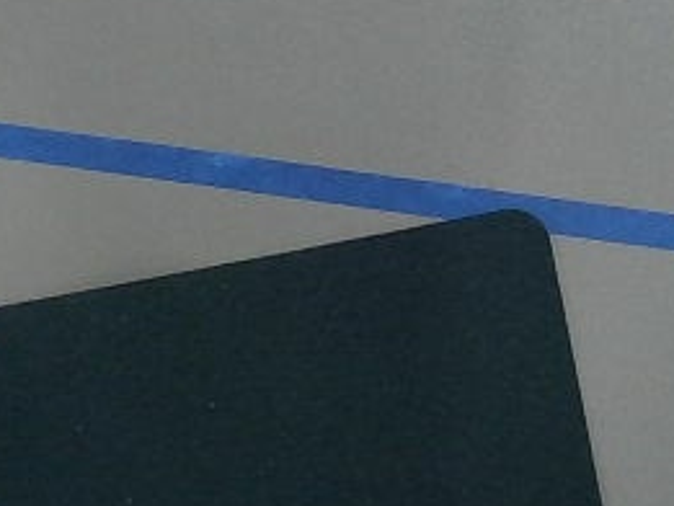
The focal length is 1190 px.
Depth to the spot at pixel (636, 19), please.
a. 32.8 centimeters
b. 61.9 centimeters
a
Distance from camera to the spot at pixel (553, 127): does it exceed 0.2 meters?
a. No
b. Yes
b
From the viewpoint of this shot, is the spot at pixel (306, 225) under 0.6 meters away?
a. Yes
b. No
a
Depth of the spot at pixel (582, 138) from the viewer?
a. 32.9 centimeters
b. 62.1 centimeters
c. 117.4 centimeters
a
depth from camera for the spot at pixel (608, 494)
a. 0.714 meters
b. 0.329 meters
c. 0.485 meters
b
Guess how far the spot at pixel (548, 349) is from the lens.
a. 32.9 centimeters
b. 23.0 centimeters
a
